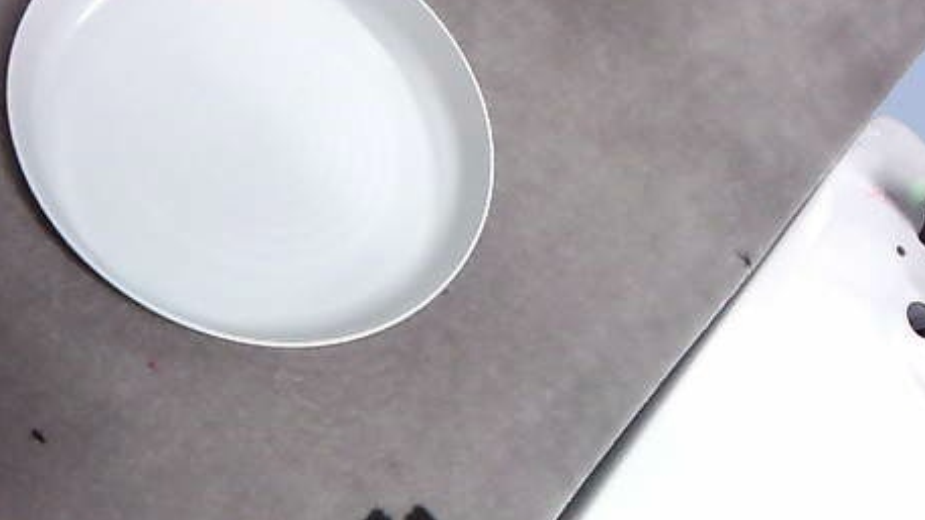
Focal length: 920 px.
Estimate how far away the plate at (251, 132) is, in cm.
33.9
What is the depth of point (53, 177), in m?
0.322
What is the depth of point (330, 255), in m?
0.357
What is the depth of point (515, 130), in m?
0.417
